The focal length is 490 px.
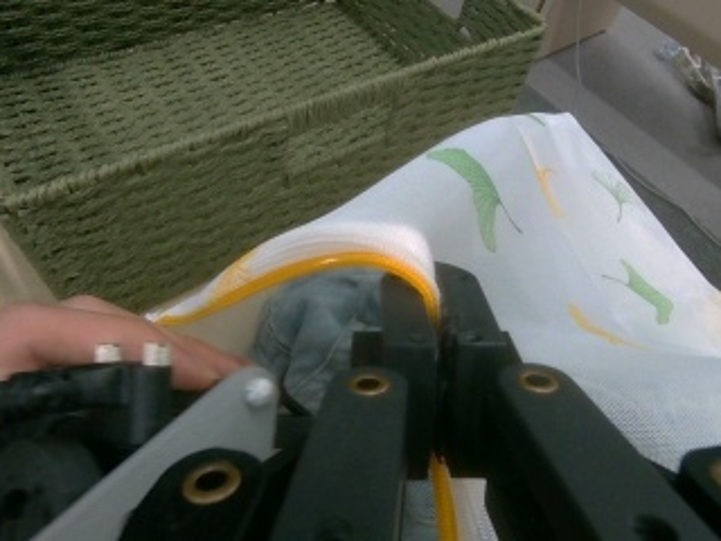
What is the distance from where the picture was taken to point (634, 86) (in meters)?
1.734

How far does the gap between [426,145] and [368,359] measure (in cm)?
32.4

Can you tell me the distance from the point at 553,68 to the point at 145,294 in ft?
5.874

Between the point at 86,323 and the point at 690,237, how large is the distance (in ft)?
5.337

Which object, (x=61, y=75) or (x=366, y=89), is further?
(x=61, y=75)

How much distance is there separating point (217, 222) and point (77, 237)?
0.077 meters

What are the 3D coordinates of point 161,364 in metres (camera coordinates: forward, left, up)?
(0.105, 0.042, -0.020)

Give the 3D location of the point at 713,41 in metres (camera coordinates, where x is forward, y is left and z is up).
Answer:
(1.231, -0.919, 0.596)

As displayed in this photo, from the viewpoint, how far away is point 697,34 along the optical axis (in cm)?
125.0

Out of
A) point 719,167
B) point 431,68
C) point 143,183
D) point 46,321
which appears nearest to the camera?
point 46,321

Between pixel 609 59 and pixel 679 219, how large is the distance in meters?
0.753

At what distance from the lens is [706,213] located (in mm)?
1442

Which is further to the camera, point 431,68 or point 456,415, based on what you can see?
point 431,68

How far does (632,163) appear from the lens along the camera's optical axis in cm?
151.6

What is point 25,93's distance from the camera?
408 millimetres

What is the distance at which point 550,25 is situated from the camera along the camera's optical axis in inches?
62.95

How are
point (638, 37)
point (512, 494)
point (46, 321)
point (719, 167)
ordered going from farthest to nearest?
point (638, 37)
point (719, 167)
point (46, 321)
point (512, 494)

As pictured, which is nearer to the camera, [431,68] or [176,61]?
[431,68]

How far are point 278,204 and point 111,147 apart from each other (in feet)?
0.538

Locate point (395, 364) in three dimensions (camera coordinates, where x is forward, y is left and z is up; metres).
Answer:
(0.079, -0.006, -0.015)

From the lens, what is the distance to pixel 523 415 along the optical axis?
62 mm

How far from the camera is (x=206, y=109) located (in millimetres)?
426

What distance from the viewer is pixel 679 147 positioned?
158.6cm
